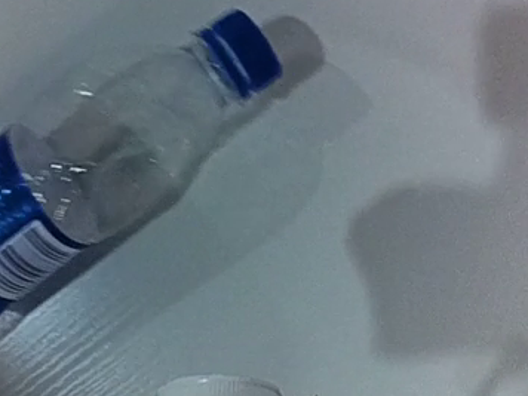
If a strip of tape covers one side edge of the picture far enough to hide the blue cap @ column 233, row 37 but not the wider bottle @ column 39, row 198, which edge is it on: right or left?
Answer: Right.
Would a computed width ratio of the blue cap @ column 233, row 37 over the wider bottle @ column 39, row 198 below one be a mistake?
Answer: No.
Which has less clearance from the photo's bottom edge, the wider bottle @ column 39, row 198 or the blue cap @ column 233, row 37?
Answer: The wider bottle.
If the box drawn around the blue cap @ column 233, row 37 is expanded until it covers the wider bottle @ column 39, row 198 too, which vertical edge of the box stays where it was, the right or left one?
Answer: Right.
